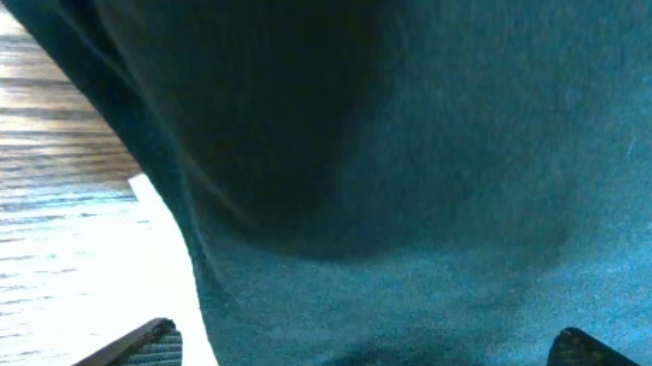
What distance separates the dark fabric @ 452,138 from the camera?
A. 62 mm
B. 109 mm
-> B.
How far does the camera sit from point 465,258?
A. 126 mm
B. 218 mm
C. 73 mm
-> A.
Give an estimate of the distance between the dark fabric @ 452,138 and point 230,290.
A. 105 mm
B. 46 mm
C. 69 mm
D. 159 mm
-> C.
